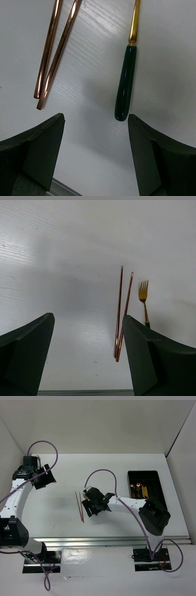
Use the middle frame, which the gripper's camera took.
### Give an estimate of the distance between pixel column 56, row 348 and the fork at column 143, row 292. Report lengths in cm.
The actual distance between pixel column 56, row 348 and the fork at column 143, row 292 is close to 24.0 cm.

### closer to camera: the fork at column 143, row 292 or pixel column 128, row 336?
In this photo, of the fork at column 143, row 292 and pixel column 128, row 336, the one closer to the camera is pixel column 128, row 336.

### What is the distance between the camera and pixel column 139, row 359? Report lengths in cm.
From where the picture was taken, pixel column 139, row 359 is about 9.5 cm away.

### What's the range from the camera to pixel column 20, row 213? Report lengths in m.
In camera coordinates, pixel column 20, row 213 has a depth of 0.267 m.

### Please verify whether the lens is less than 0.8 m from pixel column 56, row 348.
yes

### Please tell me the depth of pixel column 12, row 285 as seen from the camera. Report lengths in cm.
Pixel column 12, row 285 is at a depth of 28.9 cm.

